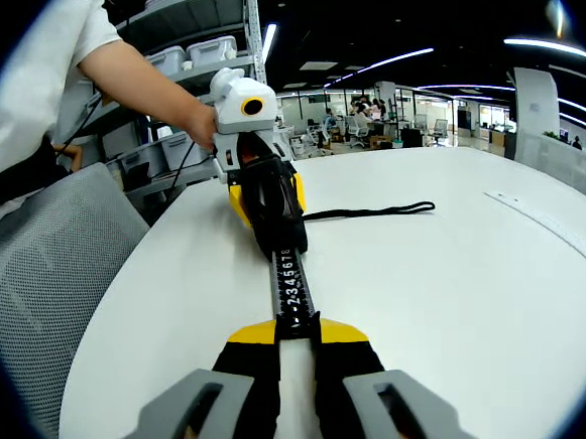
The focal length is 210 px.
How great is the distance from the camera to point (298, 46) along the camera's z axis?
3453mm

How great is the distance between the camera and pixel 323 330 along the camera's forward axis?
9.3 centimetres

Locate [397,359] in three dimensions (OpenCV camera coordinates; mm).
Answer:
(58, 79, 90)

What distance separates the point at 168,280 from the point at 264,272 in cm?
10.4

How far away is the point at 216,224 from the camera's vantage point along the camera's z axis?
29.4 cm

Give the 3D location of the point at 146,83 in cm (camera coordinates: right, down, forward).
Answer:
(-23.3, -21.6, 22.4)

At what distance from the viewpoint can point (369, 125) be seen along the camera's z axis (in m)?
4.43

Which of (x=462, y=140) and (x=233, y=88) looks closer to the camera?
(x=233, y=88)

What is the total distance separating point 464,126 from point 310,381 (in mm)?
7037

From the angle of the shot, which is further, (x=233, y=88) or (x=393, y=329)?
(x=233, y=88)

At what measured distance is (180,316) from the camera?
14.2 cm

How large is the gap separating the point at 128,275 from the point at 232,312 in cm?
16.6

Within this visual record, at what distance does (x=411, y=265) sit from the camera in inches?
6.25

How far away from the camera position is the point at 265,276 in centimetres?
17.8

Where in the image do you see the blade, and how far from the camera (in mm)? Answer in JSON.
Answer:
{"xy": [291, 279], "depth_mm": 152}

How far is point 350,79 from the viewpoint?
4.99m

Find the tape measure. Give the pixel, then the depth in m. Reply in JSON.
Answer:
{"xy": [273, 208], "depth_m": 0.180}

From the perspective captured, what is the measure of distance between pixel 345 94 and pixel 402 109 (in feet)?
5.51

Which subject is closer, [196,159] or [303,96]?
[196,159]
